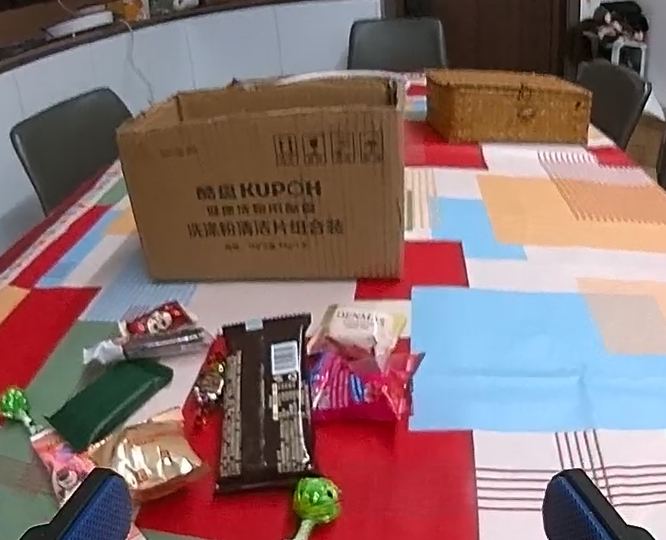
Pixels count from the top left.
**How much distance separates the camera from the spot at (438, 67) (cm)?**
Its depth is about 179.1 centimetres.

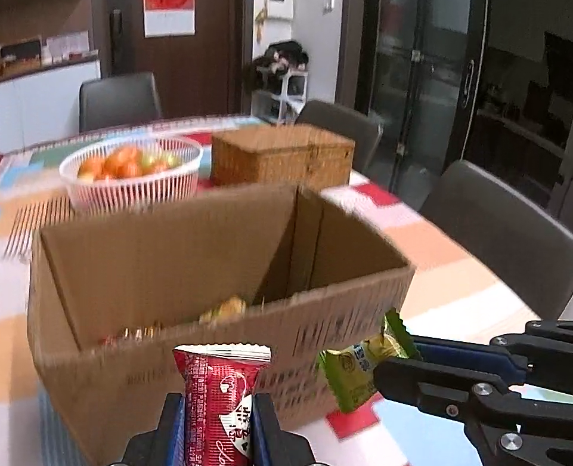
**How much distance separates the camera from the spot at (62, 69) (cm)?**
Its depth is about 148.7 centimetres.

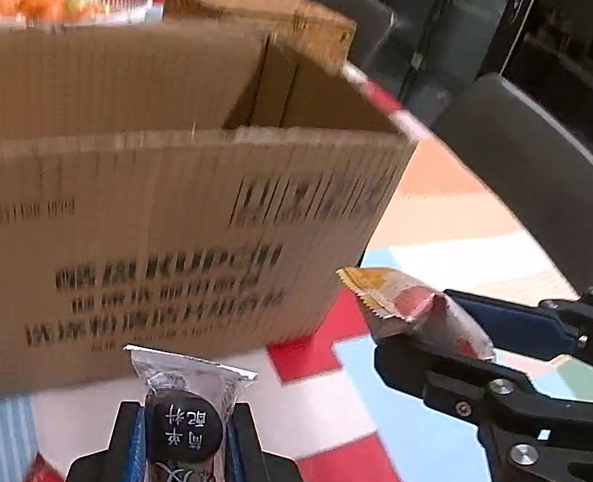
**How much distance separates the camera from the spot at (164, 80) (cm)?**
Its depth is about 28.5 centimetres.

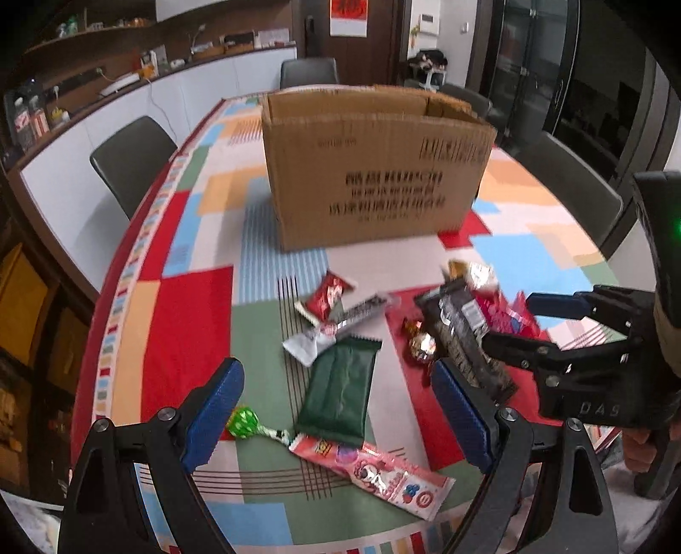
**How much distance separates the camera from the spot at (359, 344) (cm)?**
Its depth is about 21.5 centimetres.

